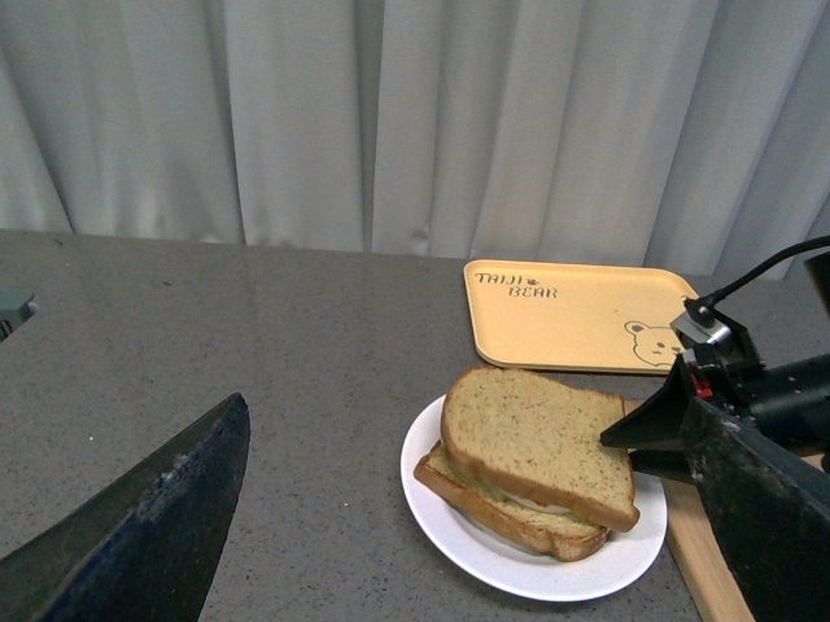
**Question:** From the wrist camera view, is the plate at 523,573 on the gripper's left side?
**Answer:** no

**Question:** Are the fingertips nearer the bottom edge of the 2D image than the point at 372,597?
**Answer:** No.

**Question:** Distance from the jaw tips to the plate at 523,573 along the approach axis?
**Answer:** 12.6 cm from the fingertips.

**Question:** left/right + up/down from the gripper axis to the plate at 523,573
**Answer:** You'd move 6.1 cm right and 23.7 cm down.

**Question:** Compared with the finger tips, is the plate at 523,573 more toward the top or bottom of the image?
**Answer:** The plate at 523,573 is nearer the bottom of the image than the finger tips.

